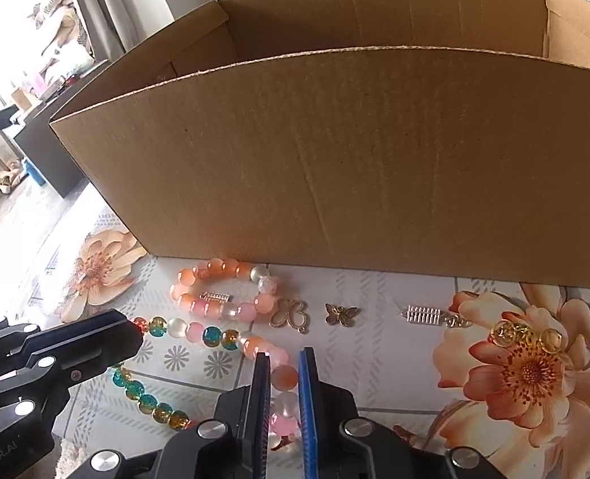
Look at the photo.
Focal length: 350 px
Give me the direct distance from the spot at pixel column 478, row 302 to the spot at pixel column 400, row 475. Give it in inches.
about 4.4 inches
How far does the camera sit from the spot at pixel column 398, row 474? Give it in inches.
about 2.3 inches
Camera-to-spot at pixel column 88, row 376 range? Give it in inches.
about 4.5 inches
Give the depth of the spot at pixel column 400, row 475 relative to the camera. Give it in inches.
about 2.3 inches
How far back from the lens is the spot at pixel column 419, row 461? Give it in inches.
about 2.6 inches
How far is the spot at pixel column 183, row 21 from where the picture was taken? Give it in inches.
about 8.9 inches
